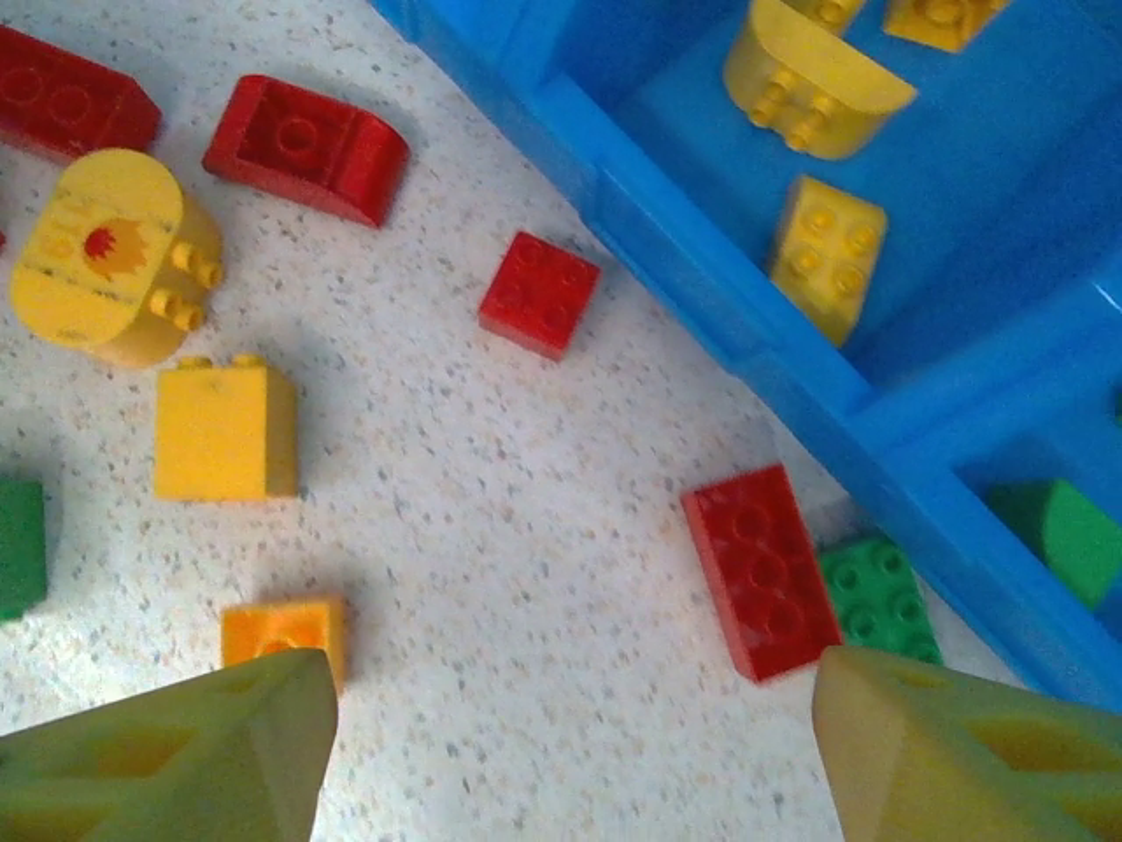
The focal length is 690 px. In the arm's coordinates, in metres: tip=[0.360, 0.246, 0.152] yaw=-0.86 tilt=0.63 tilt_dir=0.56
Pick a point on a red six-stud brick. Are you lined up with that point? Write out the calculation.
Red six-stud brick: pixel (761, 570)
Where the gripper would land if it went straight down: (526, 599)
Error right in the image ~ 0.074 m
Error up in the image ~ 0.010 m
Image right, in the arm's axes = (cos(yaw), sin(yaw)) = (cos(-0.86), sin(-0.86)) = (0.652, -0.758)
Image up, in the arm's axes = (-sin(yaw), cos(yaw)) = (0.758, 0.652)
Move = error right * image right + error up * image up = 0.074 * (0.652, -0.758) + 0.010 * (0.758, 0.652) = (0.056, -0.050) m
Target = tip + move = (0.360, 0.246) + (0.056, -0.050) = (0.416, 0.196) m
Distance to move = sqrt(0.056**2 + (-0.050)**2) = 0.075 m
Lined up (within 0.02 m)? 0.075 >= 0.02, so no
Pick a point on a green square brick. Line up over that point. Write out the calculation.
Green square brick: pixel (877, 597)
Where the gripper would land if it went straight down: (526, 599)
Error right in the image ~ 0.113 m
Error up in the image ~ 0.001 m
Image right, in the arm's axes = (cos(yaw), sin(yaw)) = (cos(-0.86), sin(-0.86)) = (0.652, -0.758)
Image up, in the arm's axes = (-sin(yaw), cos(yaw)) = (0.758, 0.652)
Move = error right * image right + error up * image up = 0.113 * (0.652, -0.758) + 0.001 * (0.758, 0.652) = (0.074, -0.085) m
Target = tip + move = (0.360, 0.246) + (0.074, -0.085) = (0.434, 0.161) m
Distance to move = sqrt(0.074**2 + (-0.085)**2) = 0.113 m
Lined up before the move (within 0.02 m)? 0.113 >= 0.02, so no
